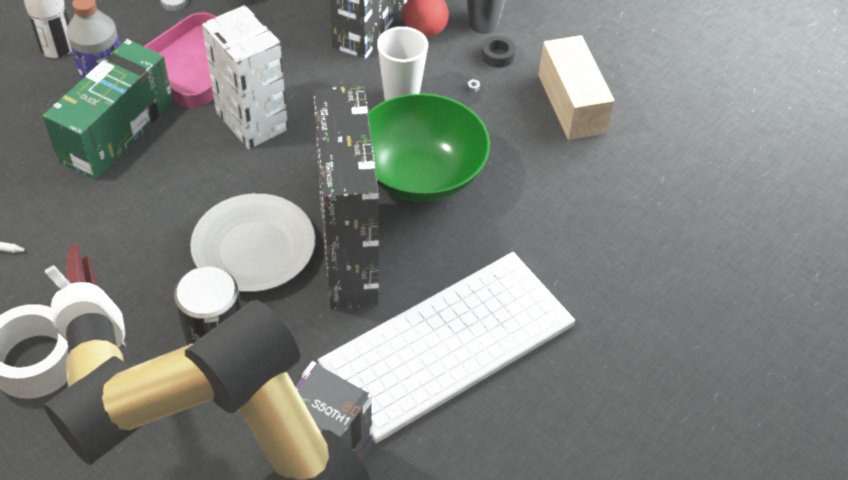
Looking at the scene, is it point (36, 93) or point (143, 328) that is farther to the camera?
point (36, 93)

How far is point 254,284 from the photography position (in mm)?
1432

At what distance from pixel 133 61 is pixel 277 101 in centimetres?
20.8

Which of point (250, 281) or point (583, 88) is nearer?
point (250, 281)

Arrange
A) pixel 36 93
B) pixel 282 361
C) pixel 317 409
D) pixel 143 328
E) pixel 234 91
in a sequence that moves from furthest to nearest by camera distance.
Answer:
pixel 36 93
pixel 234 91
pixel 143 328
pixel 317 409
pixel 282 361

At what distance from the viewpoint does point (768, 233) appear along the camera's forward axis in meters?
1.529

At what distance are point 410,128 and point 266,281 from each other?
12.71 inches

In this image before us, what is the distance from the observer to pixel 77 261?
1.206 metres

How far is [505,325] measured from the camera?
1403mm

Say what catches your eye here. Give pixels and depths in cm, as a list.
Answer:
- can (205, 301): 129.8 cm
- box (347, 196): 125.7 cm

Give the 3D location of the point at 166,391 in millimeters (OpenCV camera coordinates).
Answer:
(-232, 136, 1008)

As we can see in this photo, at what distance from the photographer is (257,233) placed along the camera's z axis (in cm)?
149.6

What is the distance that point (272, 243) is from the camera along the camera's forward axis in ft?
4.876

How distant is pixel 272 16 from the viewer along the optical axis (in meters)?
1.766

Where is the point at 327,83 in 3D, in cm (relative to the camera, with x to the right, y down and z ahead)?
(-14.5, -23.5, 167.9)

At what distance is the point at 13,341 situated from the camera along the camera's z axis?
1.376 metres

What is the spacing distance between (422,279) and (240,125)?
13.73 inches

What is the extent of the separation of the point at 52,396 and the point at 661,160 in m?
0.882
